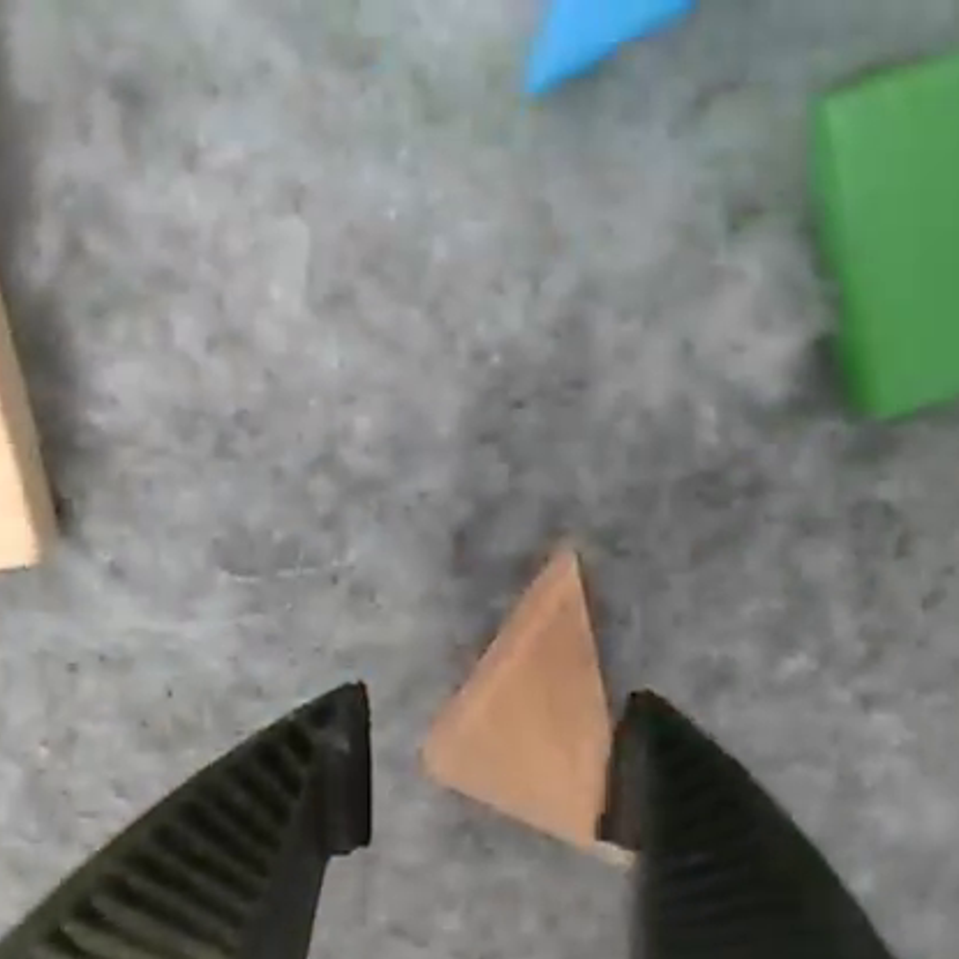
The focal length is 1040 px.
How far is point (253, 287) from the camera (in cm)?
12.1
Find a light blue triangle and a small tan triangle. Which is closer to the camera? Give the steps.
Light blue triangle: pixel (583, 33), depth ~ 10.6 cm
Small tan triangle: pixel (521, 740), depth ~ 13.3 cm
Depths: 10.6 < 13.3
Closer: light blue triangle
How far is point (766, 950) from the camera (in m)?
0.09
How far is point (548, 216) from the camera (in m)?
0.12
